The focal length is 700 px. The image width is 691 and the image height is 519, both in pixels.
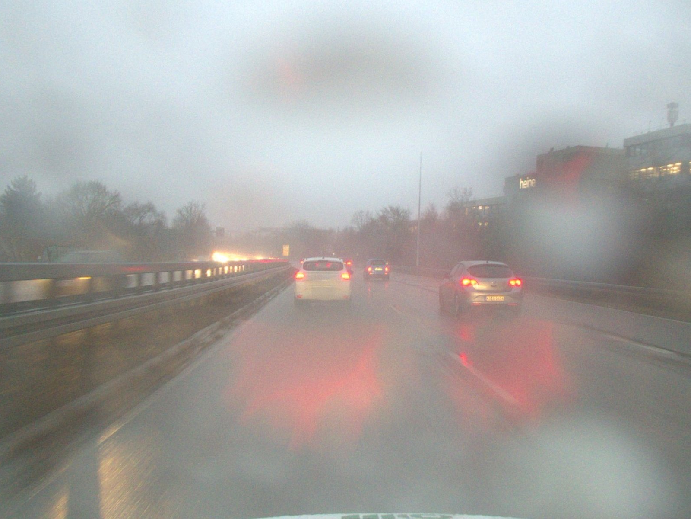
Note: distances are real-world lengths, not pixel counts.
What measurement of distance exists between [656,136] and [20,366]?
2666cm

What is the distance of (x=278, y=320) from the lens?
1956cm

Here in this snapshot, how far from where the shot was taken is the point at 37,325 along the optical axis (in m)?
7.79

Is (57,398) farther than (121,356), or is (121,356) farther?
(121,356)

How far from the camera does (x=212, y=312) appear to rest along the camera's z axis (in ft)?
56.9

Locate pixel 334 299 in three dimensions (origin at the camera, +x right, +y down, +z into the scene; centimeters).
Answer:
(-30, 109, 1973)

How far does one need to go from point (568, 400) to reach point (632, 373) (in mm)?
2328

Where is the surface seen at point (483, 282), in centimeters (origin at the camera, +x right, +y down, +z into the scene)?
(354, 57, 1781)

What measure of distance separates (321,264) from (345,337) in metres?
2.08

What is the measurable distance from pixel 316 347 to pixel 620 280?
623 inches

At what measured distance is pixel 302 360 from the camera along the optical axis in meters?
19.5

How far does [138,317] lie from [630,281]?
22320 mm

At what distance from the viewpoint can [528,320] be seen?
17.6 m

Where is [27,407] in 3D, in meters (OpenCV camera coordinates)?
(-3.01, 1.33, 6.69)

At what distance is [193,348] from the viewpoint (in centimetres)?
1165

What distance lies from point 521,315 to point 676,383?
28.8ft

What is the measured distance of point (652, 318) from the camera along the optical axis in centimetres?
1888

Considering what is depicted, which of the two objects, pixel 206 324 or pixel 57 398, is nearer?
pixel 57 398

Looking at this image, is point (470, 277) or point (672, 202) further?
point (672, 202)

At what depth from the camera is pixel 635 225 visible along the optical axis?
95.3 ft

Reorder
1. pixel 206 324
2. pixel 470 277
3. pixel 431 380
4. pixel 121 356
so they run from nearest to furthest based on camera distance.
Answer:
1. pixel 431 380
2. pixel 121 356
3. pixel 206 324
4. pixel 470 277

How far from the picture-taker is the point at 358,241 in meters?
19.9

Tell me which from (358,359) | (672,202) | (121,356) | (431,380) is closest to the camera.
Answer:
(431,380)
